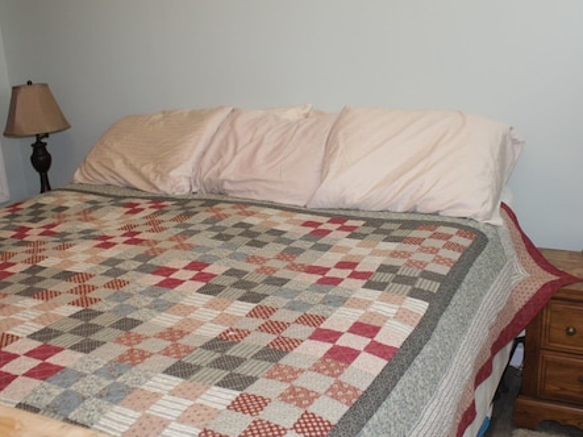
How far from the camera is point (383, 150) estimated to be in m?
2.28

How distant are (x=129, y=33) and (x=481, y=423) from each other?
7.53 feet

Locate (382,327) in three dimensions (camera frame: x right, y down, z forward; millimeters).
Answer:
(194, 231, 1397)

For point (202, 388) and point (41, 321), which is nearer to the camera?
point (202, 388)

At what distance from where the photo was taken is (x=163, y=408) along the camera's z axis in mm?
1121

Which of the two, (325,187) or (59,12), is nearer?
(325,187)

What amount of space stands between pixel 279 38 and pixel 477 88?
85cm

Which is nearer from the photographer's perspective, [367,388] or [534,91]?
[367,388]

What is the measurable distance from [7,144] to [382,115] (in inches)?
84.8

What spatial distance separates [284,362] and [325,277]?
1.48 ft

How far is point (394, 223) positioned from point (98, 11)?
1913mm

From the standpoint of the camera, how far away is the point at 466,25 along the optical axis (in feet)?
7.81

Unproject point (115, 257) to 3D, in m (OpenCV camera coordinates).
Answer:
(-0.50, 0.11, 1.90)

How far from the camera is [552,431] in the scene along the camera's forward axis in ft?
7.21

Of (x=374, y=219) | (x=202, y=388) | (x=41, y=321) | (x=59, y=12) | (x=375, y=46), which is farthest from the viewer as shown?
(x=59, y=12)

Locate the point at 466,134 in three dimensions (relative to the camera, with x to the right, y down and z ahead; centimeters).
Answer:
(60, -28, 223)

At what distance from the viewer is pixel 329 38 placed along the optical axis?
264cm

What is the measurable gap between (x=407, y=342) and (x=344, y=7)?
63.9 inches

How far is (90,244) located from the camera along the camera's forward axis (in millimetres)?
2030

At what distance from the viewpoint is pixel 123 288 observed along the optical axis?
5.47 feet

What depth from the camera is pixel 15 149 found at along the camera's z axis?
3578 mm

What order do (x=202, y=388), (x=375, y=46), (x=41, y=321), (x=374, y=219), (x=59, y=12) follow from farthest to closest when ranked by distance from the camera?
(x=59, y=12)
(x=375, y=46)
(x=374, y=219)
(x=41, y=321)
(x=202, y=388)

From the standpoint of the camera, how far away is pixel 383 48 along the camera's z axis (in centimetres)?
254
